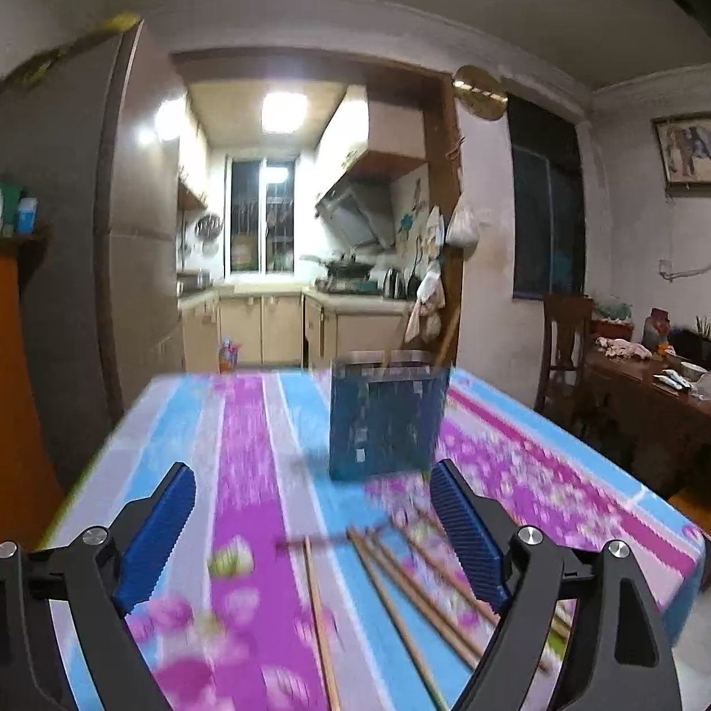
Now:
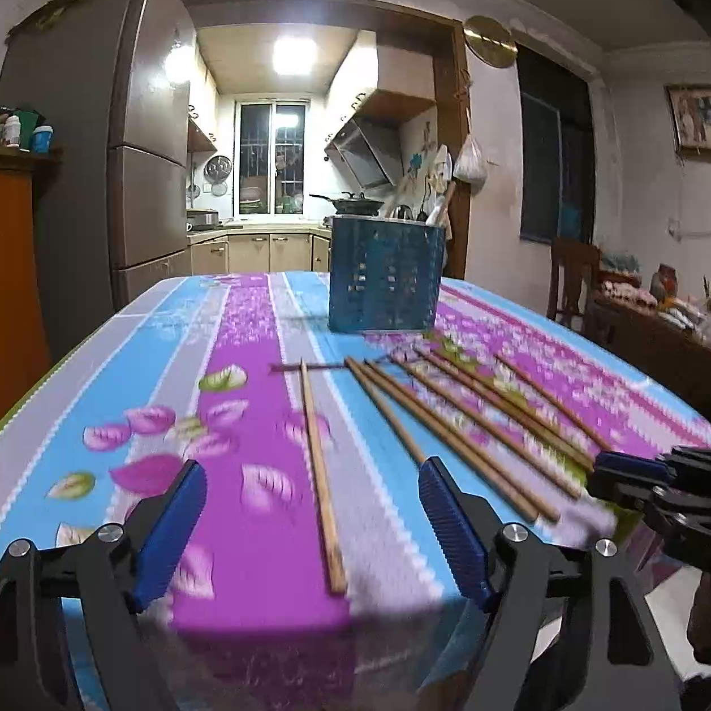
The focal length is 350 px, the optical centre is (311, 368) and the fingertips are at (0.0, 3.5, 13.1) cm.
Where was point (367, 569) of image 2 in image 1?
out of view
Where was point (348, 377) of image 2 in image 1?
[350, 555]
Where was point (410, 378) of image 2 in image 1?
[410, 549]
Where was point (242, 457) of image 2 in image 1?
[260, 659]
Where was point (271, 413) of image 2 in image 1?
[282, 605]
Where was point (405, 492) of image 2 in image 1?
[401, 690]
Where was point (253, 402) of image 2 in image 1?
[263, 592]
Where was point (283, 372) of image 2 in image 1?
[287, 550]
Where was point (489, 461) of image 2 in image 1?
[476, 649]
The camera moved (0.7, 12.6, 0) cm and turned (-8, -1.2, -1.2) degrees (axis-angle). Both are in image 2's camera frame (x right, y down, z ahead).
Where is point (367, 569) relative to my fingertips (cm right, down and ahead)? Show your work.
In image 1: out of view, so can't triangulate
Estimated depth ≈ 13.8 cm
Right of the camera ≈ 2.6 cm
Down from the camera ≈ 9.1 cm
From the fingertips = (right, down, depth) − fingertips = (2.6, 9.1, 13.8) − (0.0, 3.5, 13.1) = (2.6, 5.6, 0.7) cm
Between the fingers? no
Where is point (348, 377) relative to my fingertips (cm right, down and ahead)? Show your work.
In image 1: (350, 555)
Lens distortion: too large to triangulate
Estimated depth ≈ 31.3 cm
Right of the camera = (x − centre x) × depth / focal length = (348 − 311) × 31.3 / 350 = 3.3 cm
Down from the camera = (y − centre y) × depth / focal length = (377 − 368) × 31.3 / 350 = 0.8 cm
From the fingertips = (right, down, depth) − fingertips = (3.3, 0.8, 31.3) − (0.0, 3.5, 13.1) = (3.3, -2.7, 18.2) cm
Between the fingers? no
